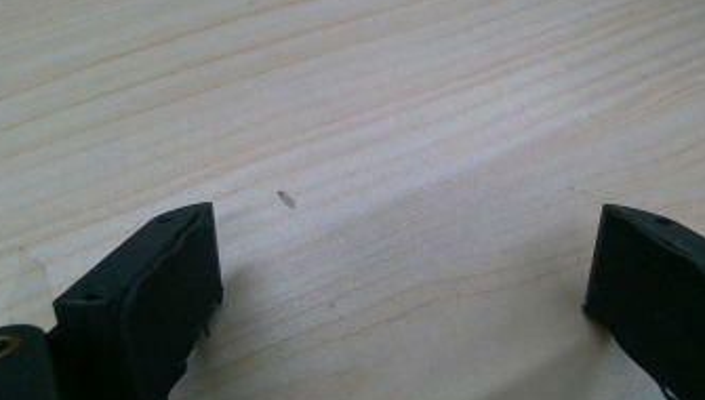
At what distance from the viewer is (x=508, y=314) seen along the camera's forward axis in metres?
0.098

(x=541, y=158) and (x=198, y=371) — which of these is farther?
(x=541, y=158)

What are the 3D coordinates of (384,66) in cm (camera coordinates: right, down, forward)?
(0.9, -3.9, 13.4)

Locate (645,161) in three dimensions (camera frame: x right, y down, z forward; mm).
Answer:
(76, -10, 116)

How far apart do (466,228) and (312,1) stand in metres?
0.091

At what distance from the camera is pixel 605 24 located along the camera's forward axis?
141mm

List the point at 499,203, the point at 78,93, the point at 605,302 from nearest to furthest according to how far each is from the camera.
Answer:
the point at 605,302 < the point at 499,203 < the point at 78,93

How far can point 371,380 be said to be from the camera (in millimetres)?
93

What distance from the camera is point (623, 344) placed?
0.278 feet

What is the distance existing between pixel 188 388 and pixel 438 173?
0.075 m

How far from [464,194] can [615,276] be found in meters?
0.041

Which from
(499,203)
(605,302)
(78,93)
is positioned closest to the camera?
(605,302)

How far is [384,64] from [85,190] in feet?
0.287

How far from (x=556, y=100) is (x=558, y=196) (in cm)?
3.1

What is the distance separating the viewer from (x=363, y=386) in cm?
9.2

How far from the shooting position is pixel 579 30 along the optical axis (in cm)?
13.9

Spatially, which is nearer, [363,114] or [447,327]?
[447,327]

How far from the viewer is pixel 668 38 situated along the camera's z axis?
0.137 meters

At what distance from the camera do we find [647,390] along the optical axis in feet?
0.295

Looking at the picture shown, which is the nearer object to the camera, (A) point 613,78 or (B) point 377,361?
(B) point 377,361

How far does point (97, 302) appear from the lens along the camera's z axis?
60 mm

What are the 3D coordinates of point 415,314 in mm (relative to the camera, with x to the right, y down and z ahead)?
(14, 25, 99)
